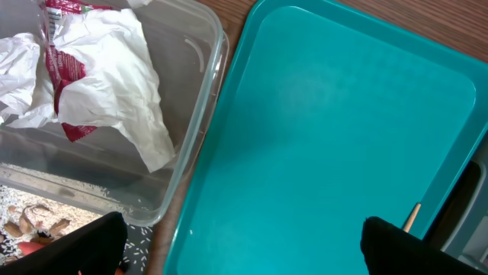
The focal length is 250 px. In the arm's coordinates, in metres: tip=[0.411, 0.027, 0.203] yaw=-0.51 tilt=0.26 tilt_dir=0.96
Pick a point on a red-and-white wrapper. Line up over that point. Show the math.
Red-and-white wrapper: at (69, 69)
Spot straight below the gripper: (239, 131)
Offset right in the picture: about -0.166 m
Offset up in the picture: about 0.068 m
Picture right, in the arm's axes = (cos(yaw), sin(yaw)) = (cos(-0.51), sin(-0.51)) = (0.873, -0.488)
Picture up, in the arm's axes = (-sin(yaw), cos(yaw)) = (0.488, 0.873)
Move = offset right * picture right + offset up * picture up = -0.166 * (0.873, -0.488) + 0.068 * (0.488, 0.873) = (-0.112, 0.140) m
Goal = tip + move = (0.411, 0.027) + (-0.112, 0.140) = (0.299, 0.167) m
Distance to move = sqrt((-0.112)^2 + 0.140^2) = 0.179 m
Lined up before the move (within 0.02 m)? 0.179 >= 0.02, so no
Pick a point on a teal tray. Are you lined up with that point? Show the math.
Teal tray: at (328, 137)
Spot straight below the gripper: (239, 131)
Offset right in the picture: about 0.108 m
Offset up in the picture: about -0.007 m
Picture right, in the arm's axes = (cos(yaw), sin(yaw)) = (cos(-0.51), sin(-0.51)) = (0.873, -0.488)
Picture up, in the arm's axes = (-sin(yaw), cos(yaw)) = (0.488, 0.873)
Move = offset right * picture right + offset up * picture up = 0.108 * (0.873, -0.488) + (-0.007) * (0.488, 0.873) = (0.091, -0.059) m
Goal = tip + move = (0.411, 0.027) + (0.091, -0.059) = (0.502, -0.032) m
Distance to move = sqrt(0.091^2 + (-0.059)^2) = 0.108 m
Lined up (within 0.02 m)? 0.108 >= 0.02, so no
